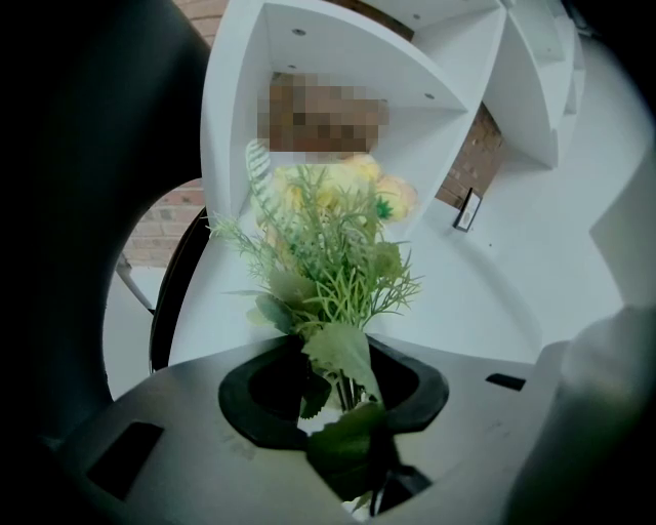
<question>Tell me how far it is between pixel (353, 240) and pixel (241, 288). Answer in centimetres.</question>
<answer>Around 10.1 cm, point to point.</answer>
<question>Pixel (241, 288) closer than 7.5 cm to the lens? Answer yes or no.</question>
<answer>no</answer>
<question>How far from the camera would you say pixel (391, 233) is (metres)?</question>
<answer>It's roughly 0.263 m from the lens.</answer>
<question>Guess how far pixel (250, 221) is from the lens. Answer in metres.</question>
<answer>Around 0.176 m.</answer>
